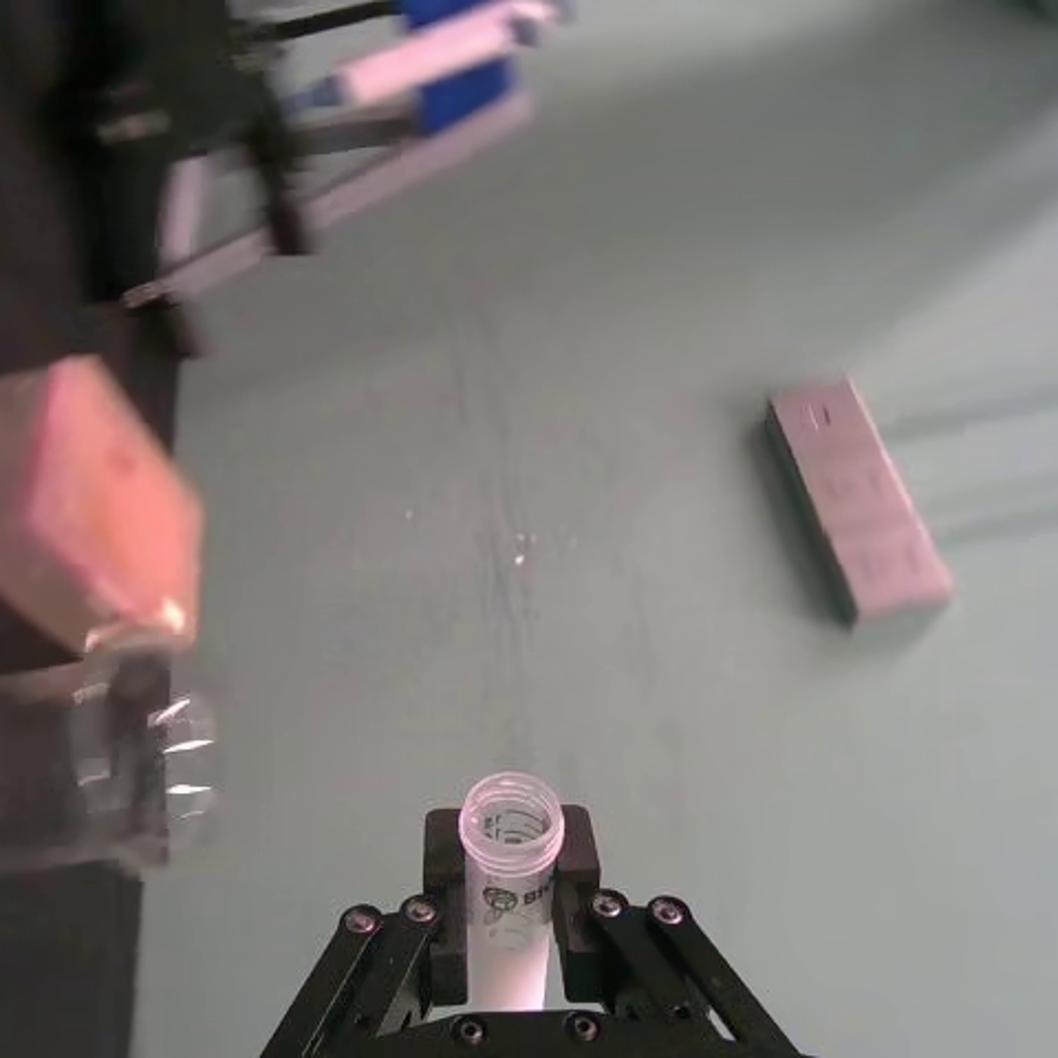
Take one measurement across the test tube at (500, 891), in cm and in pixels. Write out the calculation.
True size ≈ 1.4 cm
Edge pixels: (468, 891), (552, 891)
Size in pixels = 552 - 468 = 84 px
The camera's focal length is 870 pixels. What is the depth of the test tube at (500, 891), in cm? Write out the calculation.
Distance from the camera = focal length · true size / size in pixels = 870 · 1.4 / 84 = 14.5 cm
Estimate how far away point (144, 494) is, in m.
0.38
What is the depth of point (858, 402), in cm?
84.7
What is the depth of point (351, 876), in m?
0.74
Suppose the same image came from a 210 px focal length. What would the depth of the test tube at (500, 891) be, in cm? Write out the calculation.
Distance from the camera = focal length · true size / size in pixels = 210 · 1.4 / 84 = 3.5 cm
